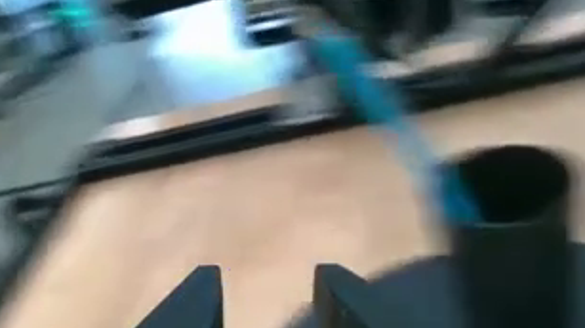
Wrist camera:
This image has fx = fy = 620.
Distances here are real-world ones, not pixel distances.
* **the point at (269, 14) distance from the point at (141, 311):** 285 mm.
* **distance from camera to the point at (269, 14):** 405 mm.
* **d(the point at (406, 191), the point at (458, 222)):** 274 mm.
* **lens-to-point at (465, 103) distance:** 700 mm.
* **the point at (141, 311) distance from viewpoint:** 530 mm.
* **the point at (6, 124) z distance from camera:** 4039 mm.
